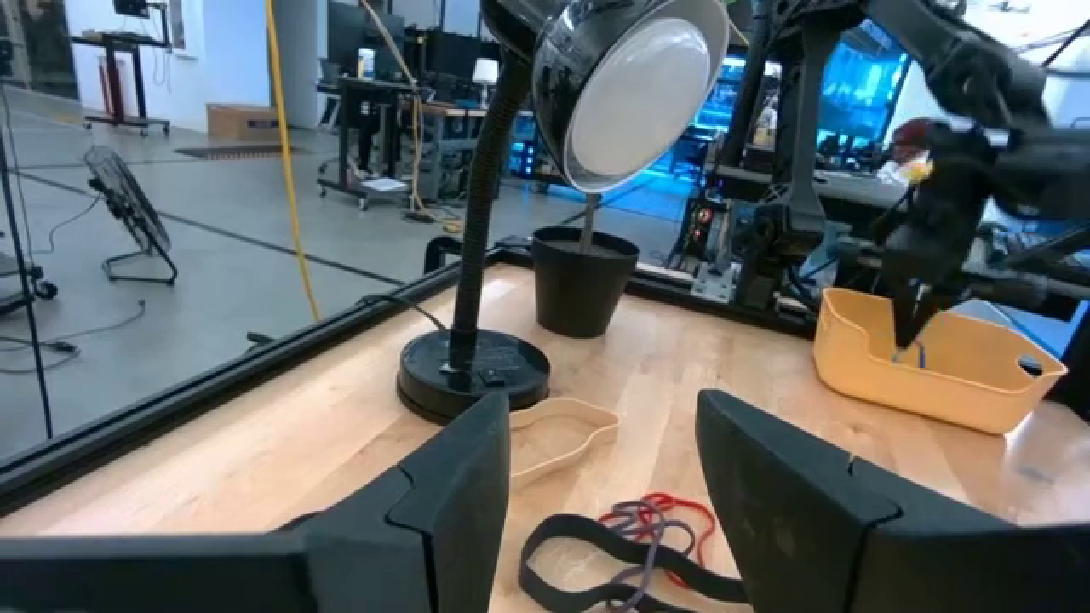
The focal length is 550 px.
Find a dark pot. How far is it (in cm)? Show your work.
Position in the image: (581, 280)
Endpoints: (536, 277), (622, 289)
Span in pixels = sqrt((622 - 536)^2 + (289 - 277)^2) = 87 px
True span: about 9.2 cm
Distance from the camera = focal length * true span / span in pixels = 550 * 9.2 / 87 = 58.2 cm
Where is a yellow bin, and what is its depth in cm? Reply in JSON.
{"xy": [971, 389], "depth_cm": 52.4}
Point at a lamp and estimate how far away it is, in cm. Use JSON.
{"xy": [615, 60], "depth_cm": 28.1}
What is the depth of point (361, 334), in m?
0.528
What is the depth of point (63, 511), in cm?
28.7
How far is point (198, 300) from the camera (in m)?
2.447
